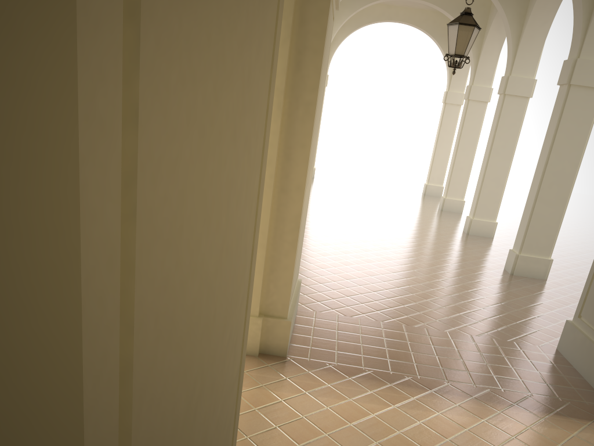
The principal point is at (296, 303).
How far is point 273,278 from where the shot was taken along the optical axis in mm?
5250

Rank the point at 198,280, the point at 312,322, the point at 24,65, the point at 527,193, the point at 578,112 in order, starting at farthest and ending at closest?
the point at 527,193
the point at 578,112
the point at 312,322
the point at 198,280
the point at 24,65

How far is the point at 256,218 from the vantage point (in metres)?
1.81

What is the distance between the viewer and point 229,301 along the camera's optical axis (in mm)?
1484

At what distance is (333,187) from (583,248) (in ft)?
28.8

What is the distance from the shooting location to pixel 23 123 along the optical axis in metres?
0.48

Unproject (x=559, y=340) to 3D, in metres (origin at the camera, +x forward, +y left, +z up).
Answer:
(6.74, -3.48, -0.48)

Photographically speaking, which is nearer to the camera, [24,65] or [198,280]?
[24,65]

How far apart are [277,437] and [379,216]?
1132 cm

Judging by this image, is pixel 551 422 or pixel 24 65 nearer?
pixel 24 65

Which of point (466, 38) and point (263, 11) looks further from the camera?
point (466, 38)

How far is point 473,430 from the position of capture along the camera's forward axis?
15.2ft

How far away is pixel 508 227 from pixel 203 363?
16.4 m

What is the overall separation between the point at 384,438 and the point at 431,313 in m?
3.47

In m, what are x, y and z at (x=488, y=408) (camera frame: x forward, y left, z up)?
(5.03, -1.90, -1.03)

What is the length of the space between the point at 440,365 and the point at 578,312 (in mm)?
2130

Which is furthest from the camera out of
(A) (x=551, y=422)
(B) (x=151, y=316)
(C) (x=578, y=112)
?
(C) (x=578, y=112)

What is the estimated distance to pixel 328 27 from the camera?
184 inches

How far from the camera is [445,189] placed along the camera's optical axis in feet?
57.4

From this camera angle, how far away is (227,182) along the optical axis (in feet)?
3.93

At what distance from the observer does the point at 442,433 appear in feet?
14.8

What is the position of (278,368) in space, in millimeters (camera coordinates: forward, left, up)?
(5228, 194, -661)

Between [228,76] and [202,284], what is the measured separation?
43 centimetres
